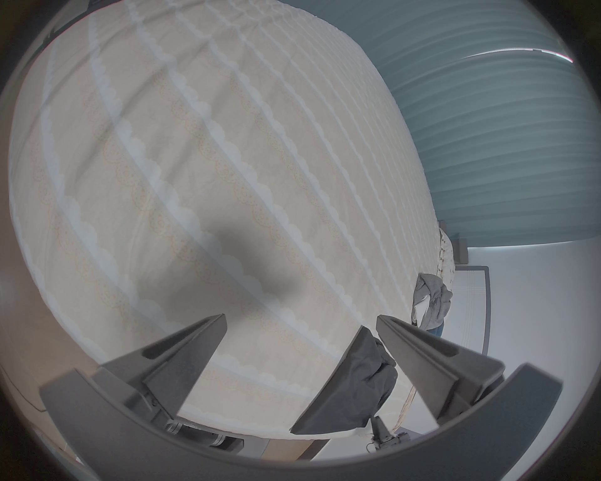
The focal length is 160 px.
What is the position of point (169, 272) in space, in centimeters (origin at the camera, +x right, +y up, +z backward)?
(-10.6, -2.6, -11.0)

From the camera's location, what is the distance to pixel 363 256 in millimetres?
286

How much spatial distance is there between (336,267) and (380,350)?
0.851 feet

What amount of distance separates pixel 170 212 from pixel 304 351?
0.221 meters

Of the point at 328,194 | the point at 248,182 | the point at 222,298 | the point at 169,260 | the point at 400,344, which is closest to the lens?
the point at 400,344

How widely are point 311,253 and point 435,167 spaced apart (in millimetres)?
1576

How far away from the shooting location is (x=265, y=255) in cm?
16.8

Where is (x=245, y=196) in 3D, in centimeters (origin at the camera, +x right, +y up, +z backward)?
(-5.5, 4.5, -15.7)

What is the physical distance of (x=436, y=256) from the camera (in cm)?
92.1

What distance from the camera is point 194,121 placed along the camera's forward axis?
0.399ft

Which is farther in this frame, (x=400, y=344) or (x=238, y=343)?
(x=238, y=343)

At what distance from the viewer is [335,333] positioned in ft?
0.757

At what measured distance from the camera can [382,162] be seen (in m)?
0.379

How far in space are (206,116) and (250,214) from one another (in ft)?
0.386

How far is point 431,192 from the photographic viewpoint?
1230 millimetres

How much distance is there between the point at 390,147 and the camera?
1.464 feet

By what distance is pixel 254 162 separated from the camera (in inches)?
6.45

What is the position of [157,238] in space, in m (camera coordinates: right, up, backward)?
(-0.115, 0.002, -0.106)

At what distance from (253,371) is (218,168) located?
0.706ft

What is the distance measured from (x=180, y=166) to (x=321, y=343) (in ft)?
0.898

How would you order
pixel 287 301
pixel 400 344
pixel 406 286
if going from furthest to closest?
1. pixel 406 286
2. pixel 287 301
3. pixel 400 344

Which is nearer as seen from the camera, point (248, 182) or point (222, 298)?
point (222, 298)

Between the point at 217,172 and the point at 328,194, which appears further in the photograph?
the point at 328,194
